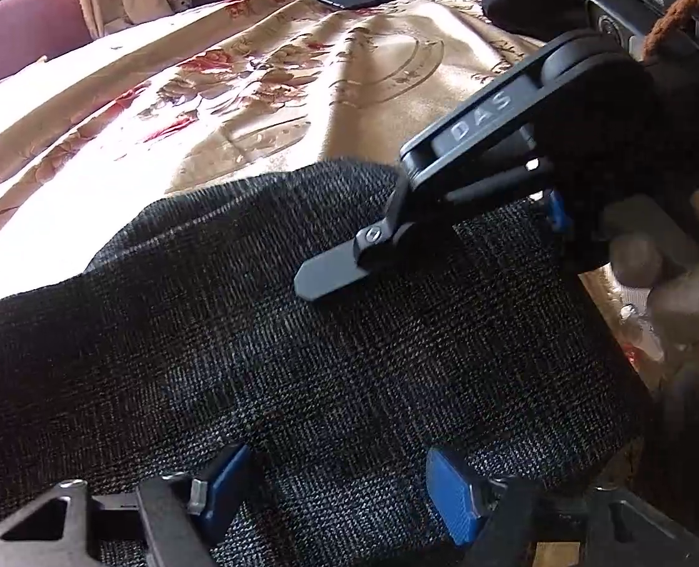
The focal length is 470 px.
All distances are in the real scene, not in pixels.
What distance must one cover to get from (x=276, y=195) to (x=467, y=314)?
0.313ft

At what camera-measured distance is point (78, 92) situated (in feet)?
1.506

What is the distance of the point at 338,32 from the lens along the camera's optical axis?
0.578 meters

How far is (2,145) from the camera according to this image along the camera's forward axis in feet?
1.282

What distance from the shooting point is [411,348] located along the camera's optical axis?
165mm

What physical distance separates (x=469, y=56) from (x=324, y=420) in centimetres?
47.1

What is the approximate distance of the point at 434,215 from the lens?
0.157 m

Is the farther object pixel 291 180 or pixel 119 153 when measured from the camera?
pixel 119 153

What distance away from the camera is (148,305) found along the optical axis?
173 millimetres

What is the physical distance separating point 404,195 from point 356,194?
0.157ft

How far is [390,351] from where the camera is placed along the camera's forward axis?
0.165 metres

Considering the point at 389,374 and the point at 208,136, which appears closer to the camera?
the point at 389,374

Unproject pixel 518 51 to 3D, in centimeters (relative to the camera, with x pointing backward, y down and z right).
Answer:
(-50.7, -29.7, 21.1)

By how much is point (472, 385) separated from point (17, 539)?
145 millimetres

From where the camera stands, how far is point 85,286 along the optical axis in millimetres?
177

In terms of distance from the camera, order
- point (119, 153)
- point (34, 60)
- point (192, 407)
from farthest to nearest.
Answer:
point (34, 60) → point (119, 153) → point (192, 407)

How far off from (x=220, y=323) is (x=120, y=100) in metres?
0.401

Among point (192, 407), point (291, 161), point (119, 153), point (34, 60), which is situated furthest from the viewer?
point (34, 60)

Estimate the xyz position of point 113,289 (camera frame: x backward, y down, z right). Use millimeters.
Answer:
(-177, 0, -98)

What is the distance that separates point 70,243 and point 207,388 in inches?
7.13

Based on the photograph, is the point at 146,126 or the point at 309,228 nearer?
the point at 309,228

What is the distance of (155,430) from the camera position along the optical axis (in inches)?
5.96

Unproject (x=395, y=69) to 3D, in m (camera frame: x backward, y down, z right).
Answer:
(-0.432, -0.216, 0.047)
